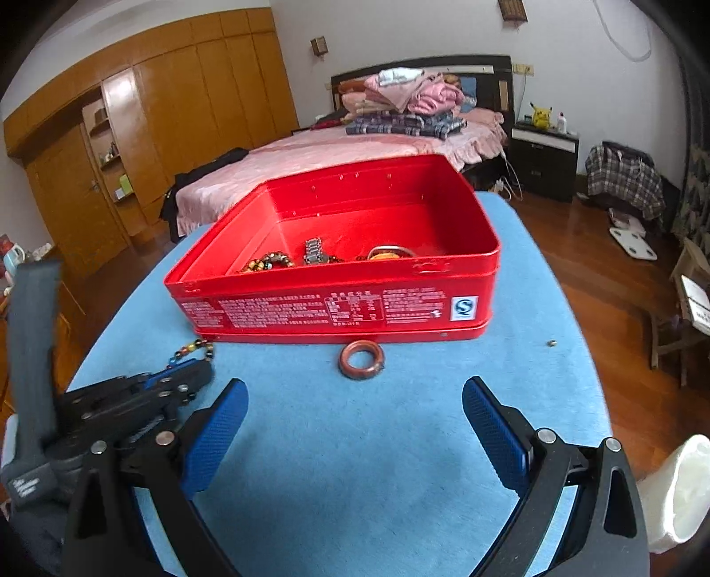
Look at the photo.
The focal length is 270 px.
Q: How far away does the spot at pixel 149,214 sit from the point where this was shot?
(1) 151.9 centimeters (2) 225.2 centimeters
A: (2)
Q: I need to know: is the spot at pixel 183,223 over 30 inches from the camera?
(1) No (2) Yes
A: (2)
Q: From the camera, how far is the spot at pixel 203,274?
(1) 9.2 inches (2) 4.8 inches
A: (1)
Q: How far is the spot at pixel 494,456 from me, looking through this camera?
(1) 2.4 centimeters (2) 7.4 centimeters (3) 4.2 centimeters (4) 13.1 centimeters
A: (2)
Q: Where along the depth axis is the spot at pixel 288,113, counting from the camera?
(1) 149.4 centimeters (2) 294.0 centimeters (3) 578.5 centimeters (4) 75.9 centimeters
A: (2)
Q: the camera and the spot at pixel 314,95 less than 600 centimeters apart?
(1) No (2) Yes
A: (2)
